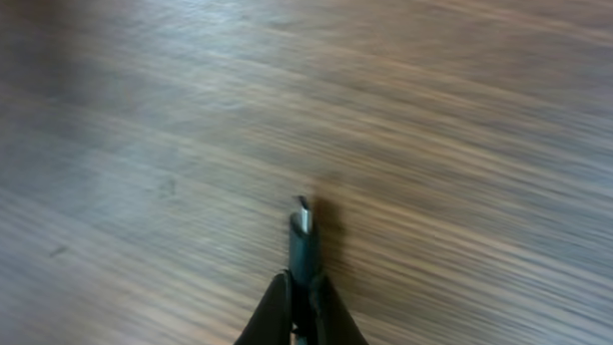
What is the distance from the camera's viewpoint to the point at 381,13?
72 millimetres

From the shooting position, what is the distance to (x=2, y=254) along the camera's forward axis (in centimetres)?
12.7

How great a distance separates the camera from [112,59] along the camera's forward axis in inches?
3.56

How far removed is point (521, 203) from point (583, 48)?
35mm

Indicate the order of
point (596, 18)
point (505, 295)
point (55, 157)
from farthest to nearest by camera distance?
1. point (55, 157)
2. point (505, 295)
3. point (596, 18)

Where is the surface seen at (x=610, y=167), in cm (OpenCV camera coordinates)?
(6.6, -0.1, 7.1)

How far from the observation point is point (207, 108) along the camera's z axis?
0.290 feet

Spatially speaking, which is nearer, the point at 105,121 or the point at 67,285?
the point at 105,121

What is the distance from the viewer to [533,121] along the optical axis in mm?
71

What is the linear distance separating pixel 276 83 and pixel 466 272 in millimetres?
69

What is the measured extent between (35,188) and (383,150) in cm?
11.9

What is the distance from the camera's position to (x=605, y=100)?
0.221ft

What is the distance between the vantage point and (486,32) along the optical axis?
6.8 cm

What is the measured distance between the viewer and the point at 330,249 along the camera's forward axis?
92 millimetres

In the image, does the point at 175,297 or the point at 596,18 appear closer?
the point at 596,18

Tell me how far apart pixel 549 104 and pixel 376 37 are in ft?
0.132

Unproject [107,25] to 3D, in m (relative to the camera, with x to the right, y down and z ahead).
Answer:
(-0.055, -0.040, 0.088)

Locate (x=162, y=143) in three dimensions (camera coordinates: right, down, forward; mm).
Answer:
(-42, -8, 95)

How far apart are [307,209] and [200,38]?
0.053m

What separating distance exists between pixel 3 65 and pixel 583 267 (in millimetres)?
173

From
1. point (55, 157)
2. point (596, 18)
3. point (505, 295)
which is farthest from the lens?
point (55, 157)

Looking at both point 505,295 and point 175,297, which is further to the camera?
point 175,297

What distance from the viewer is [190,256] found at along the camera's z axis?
105mm
